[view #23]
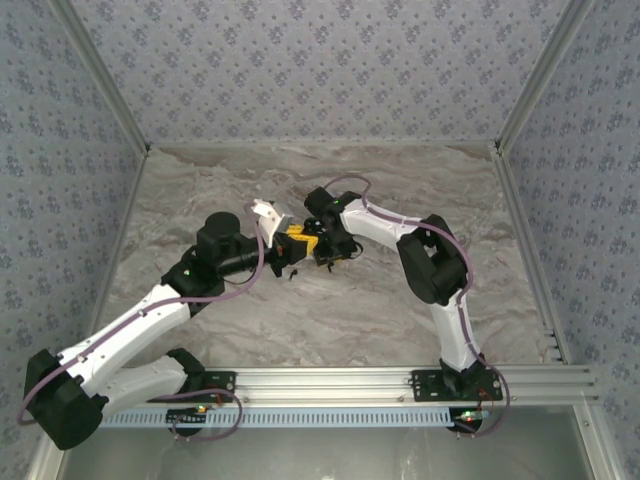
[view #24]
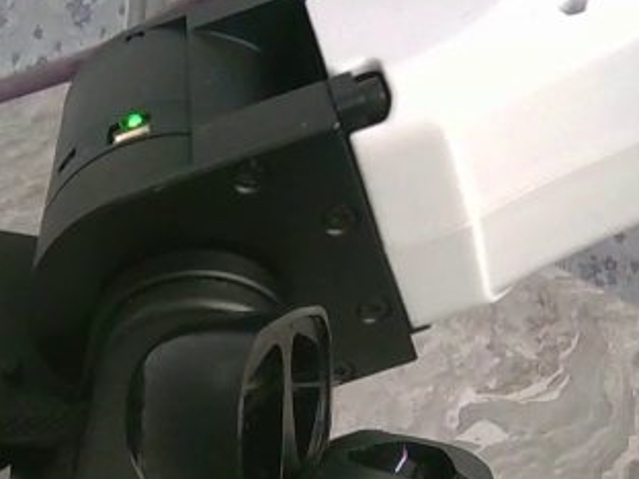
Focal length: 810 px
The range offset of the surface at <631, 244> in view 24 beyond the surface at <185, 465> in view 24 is 656 mm.
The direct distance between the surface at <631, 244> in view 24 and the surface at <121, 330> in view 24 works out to 671 mm.
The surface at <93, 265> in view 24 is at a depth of 136 mm.
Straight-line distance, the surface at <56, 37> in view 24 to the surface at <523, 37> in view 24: 744 mm.
